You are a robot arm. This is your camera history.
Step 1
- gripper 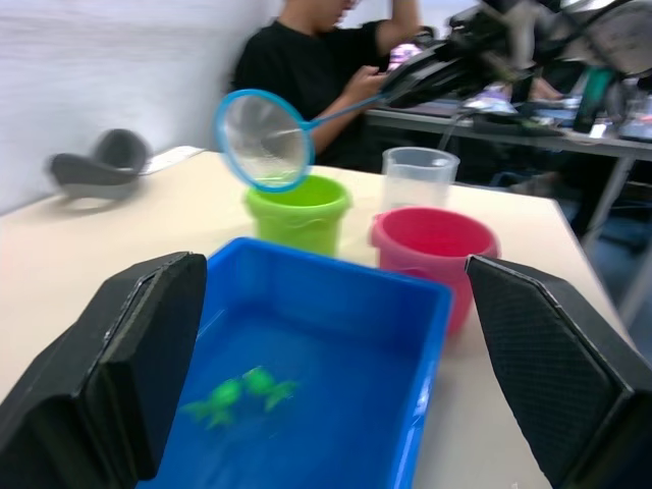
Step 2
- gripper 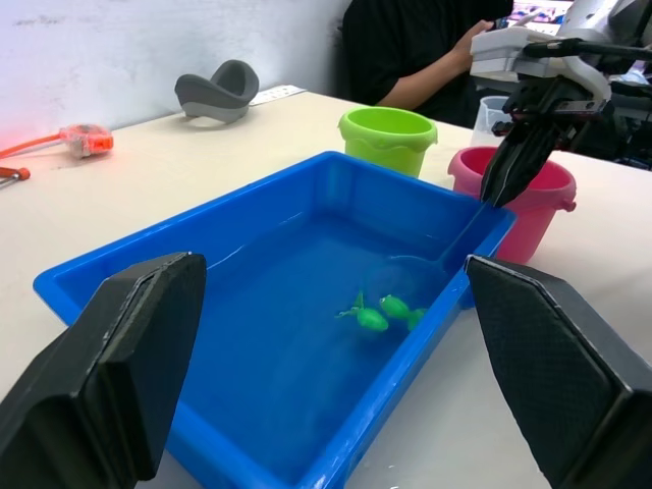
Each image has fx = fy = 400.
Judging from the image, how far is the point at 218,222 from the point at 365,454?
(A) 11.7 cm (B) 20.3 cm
B
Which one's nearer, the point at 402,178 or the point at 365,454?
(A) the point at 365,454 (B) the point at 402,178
A
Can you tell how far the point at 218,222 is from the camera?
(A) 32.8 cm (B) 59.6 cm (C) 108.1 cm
A
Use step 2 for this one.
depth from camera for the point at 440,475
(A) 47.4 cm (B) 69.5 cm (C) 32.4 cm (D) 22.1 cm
D
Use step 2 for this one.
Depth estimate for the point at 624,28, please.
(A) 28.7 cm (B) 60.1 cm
A
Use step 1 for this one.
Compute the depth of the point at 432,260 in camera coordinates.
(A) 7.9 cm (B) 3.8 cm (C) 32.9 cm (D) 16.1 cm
C
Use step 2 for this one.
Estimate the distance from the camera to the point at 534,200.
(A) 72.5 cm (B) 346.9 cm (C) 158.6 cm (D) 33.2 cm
D
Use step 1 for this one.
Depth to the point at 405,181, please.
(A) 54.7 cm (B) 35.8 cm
A
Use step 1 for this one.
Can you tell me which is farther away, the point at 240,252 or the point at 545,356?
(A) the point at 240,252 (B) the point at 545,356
A
